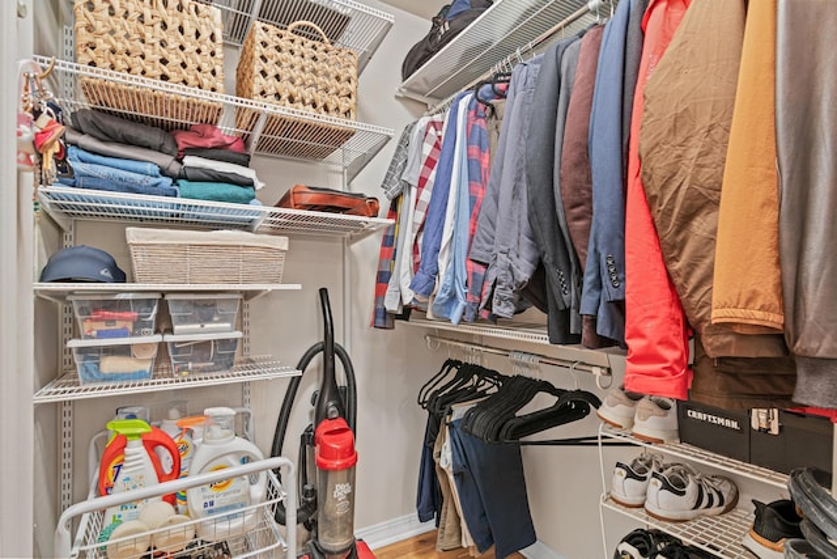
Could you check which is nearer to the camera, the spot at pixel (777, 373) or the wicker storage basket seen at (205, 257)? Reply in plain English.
The closer one is the spot at pixel (777, 373).

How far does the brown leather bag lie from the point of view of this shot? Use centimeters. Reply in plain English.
Approximately 147.3cm.

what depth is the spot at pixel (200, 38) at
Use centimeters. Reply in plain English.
Approximately 130.6cm.

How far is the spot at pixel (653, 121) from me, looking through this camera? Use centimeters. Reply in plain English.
It's roughly 86.9cm from the lens.

